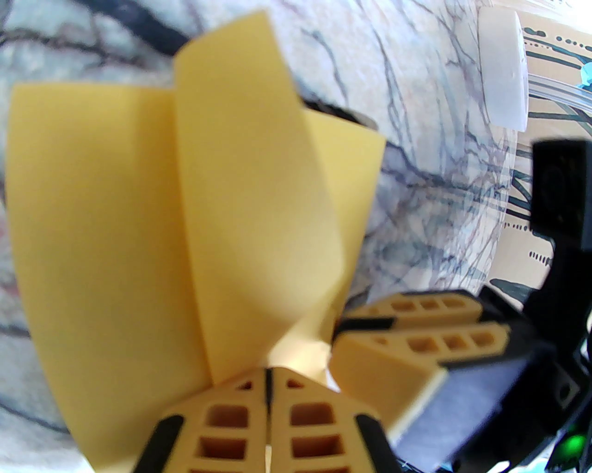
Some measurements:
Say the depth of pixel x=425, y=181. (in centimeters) 12.9
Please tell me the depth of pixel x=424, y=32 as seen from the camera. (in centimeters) 9.9
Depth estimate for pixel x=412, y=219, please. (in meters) 0.130
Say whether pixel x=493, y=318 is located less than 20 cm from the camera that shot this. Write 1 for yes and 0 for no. 1
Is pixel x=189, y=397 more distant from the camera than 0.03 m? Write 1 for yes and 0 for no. 1
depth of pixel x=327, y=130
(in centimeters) 7.4
